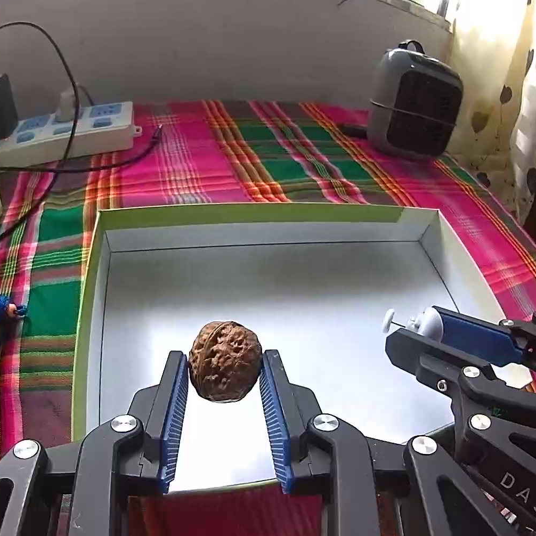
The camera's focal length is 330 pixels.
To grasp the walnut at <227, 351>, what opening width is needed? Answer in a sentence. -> The true width of the walnut at <227, 351> is 1.0in.
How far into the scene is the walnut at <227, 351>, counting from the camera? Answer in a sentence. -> The walnut at <227, 351> sits 4.3in from the camera.
